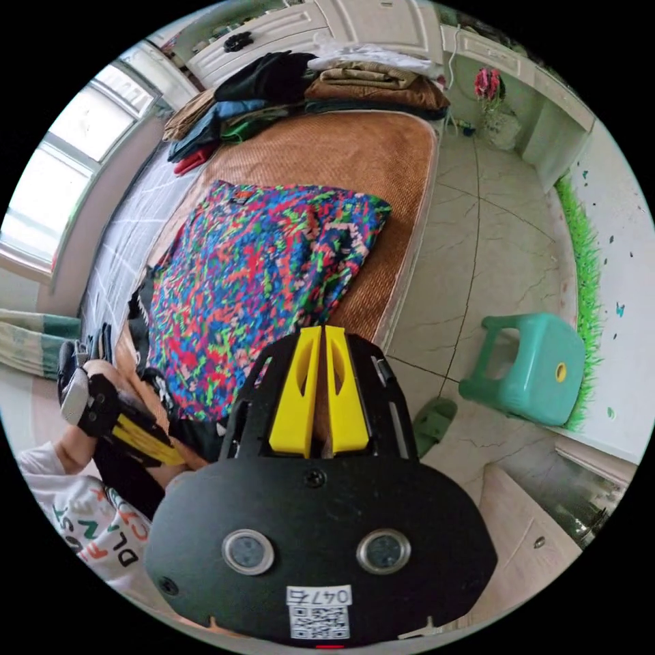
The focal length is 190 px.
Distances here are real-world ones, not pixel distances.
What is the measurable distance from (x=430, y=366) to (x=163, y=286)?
1036mm

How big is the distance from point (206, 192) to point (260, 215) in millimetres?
363

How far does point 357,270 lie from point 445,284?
76.2cm

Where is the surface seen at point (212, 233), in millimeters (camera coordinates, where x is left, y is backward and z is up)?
(280, -370, 237)

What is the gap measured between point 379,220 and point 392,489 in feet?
1.056

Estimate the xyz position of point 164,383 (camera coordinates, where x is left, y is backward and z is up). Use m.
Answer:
(0.360, -0.315, -0.109)

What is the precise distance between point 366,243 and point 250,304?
21.0cm

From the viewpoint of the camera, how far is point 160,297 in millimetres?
389

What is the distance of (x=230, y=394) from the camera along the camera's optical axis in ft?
0.921

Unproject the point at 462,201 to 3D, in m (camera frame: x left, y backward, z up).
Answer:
(-0.795, -0.818, 0.787)

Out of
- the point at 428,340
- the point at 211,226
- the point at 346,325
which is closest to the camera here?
the point at 346,325

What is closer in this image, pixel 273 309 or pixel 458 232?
pixel 273 309

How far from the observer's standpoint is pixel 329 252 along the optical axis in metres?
0.279

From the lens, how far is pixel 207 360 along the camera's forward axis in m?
0.304

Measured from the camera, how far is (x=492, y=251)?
0.758 meters

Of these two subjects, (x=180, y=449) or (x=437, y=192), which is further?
(x=437, y=192)

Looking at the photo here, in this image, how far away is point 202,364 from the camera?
0.305 m

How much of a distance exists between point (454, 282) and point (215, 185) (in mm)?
1042

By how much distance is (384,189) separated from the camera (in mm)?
295

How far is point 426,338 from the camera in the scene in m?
0.815

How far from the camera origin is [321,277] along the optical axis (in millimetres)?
275

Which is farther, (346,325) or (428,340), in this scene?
(428,340)

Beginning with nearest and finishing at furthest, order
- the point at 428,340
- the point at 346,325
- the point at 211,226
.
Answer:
the point at 346,325 → the point at 211,226 → the point at 428,340
